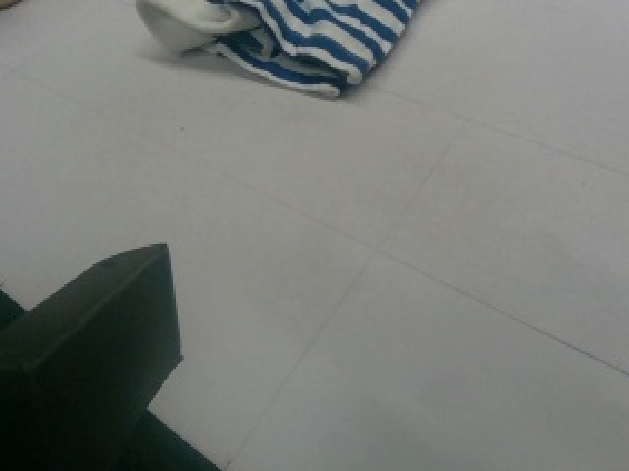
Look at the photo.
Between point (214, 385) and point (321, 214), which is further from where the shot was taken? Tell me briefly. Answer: Point (321, 214) is further.
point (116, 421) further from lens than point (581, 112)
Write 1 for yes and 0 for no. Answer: 0
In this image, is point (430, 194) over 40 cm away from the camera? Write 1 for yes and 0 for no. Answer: 0
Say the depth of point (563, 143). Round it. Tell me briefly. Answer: 23 cm.
